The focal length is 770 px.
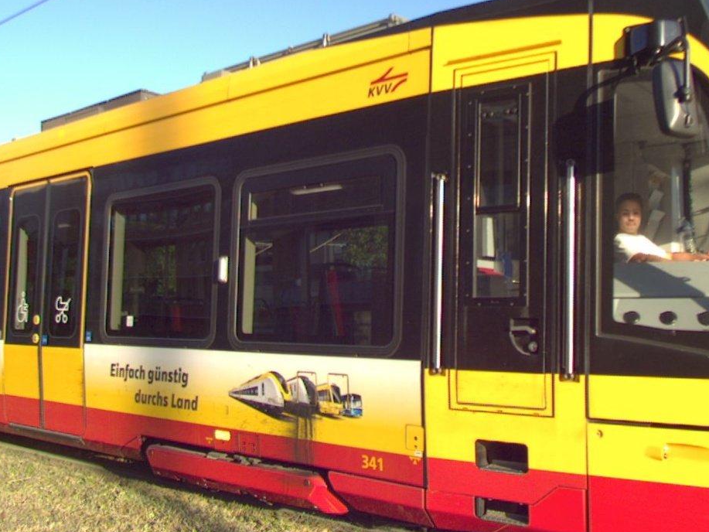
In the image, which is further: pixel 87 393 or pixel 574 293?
pixel 87 393

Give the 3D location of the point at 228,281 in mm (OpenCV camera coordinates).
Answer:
(-964, 120, 5851)

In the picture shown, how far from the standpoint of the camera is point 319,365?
4.95 m

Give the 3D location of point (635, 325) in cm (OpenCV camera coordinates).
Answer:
(143, 30, 399)

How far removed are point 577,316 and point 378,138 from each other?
1554 mm

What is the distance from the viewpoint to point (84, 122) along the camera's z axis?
7.04 meters

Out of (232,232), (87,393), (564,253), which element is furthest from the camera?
(87,393)

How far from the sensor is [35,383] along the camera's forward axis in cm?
729

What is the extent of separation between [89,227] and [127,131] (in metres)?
0.94

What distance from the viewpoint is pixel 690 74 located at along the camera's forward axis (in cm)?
393

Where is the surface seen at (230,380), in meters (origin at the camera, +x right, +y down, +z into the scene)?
(-0.89, 0.80, 5.47)

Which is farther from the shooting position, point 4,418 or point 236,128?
point 4,418

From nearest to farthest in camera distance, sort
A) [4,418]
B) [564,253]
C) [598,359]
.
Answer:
1. [598,359]
2. [564,253]
3. [4,418]

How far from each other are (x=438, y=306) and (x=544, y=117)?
3.79 ft

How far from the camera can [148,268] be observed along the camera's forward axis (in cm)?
770

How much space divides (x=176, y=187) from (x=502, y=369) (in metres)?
3.10

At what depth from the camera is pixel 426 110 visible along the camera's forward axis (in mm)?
4575

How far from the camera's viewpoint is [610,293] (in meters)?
4.13

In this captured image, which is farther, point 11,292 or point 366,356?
point 11,292

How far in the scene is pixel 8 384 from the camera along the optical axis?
25.1 feet

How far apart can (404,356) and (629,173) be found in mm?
2577

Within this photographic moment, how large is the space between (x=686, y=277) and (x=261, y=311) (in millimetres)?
5340

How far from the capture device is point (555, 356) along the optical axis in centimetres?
411
